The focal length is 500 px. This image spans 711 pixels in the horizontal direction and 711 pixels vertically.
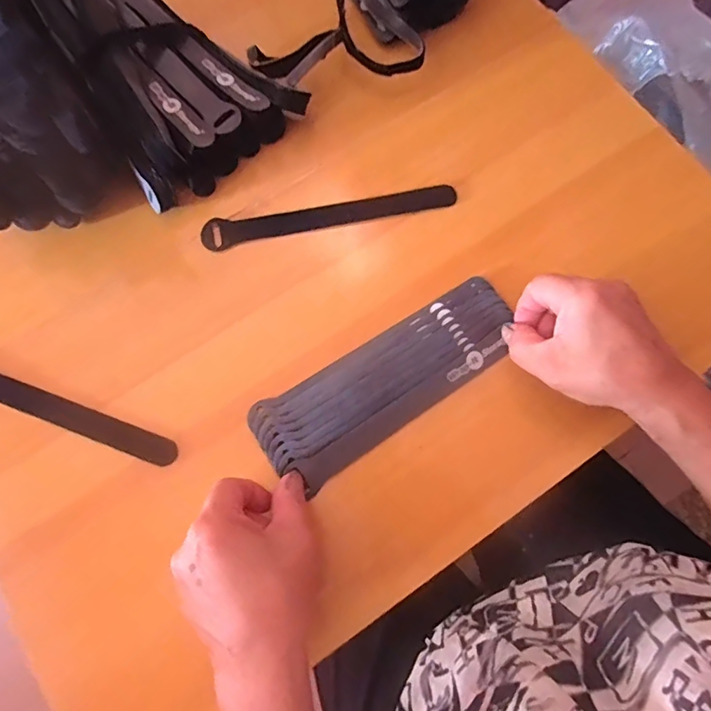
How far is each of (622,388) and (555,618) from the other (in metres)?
0.152

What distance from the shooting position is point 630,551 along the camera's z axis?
1.065ft

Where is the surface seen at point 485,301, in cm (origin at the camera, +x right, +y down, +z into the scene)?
(9.6, -4.0, 36.8)

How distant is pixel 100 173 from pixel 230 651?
325 mm

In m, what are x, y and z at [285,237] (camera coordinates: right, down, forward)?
(-0.054, -0.091, 0.388)

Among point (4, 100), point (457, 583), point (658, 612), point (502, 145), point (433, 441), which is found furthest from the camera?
point (457, 583)

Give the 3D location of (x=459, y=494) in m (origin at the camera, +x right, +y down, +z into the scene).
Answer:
(0.075, 0.100, 0.359)

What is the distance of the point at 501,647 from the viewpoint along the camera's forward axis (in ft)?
1.008

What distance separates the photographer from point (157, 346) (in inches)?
14.56

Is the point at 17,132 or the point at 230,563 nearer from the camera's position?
the point at 230,563

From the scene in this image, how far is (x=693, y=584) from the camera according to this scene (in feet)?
0.879

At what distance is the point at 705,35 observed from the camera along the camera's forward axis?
1.386ft

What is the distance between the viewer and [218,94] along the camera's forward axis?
0.383 metres

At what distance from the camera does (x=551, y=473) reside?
1.183 feet

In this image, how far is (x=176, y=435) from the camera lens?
0.350 metres

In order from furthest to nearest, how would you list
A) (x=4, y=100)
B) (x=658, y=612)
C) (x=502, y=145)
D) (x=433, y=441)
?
(x=502, y=145), (x=433, y=441), (x=4, y=100), (x=658, y=612)

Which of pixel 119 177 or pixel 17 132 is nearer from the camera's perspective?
pixel 17 132

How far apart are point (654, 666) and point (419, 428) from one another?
18.7cm

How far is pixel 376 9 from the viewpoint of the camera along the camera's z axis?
1.390 feet

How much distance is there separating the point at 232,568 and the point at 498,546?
305mm

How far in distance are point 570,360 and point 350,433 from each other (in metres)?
0.147

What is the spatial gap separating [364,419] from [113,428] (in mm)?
175
